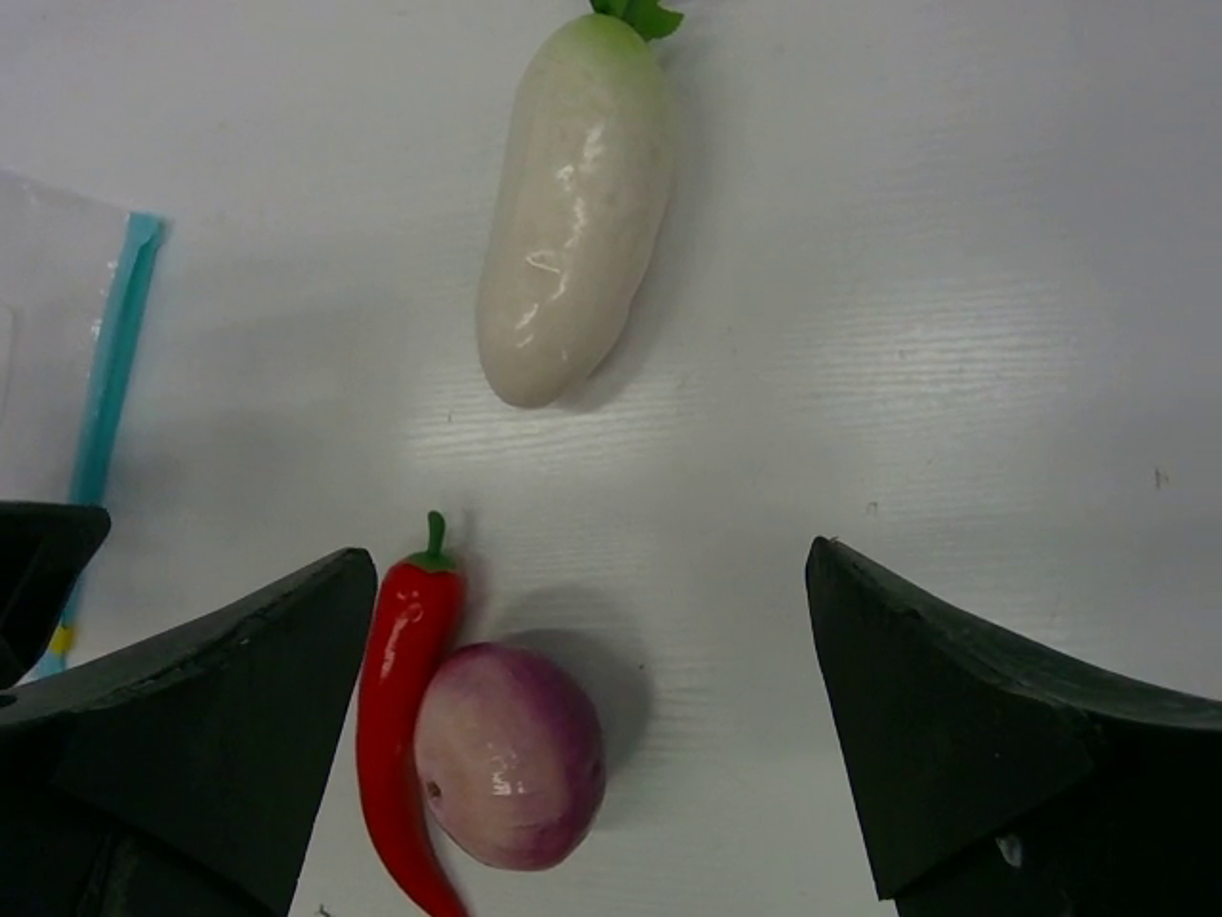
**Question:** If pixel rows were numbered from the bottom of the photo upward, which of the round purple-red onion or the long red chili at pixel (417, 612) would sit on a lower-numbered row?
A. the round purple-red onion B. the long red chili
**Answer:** A.

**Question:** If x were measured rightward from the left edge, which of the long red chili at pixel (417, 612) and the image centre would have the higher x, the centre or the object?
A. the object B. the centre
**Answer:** B.

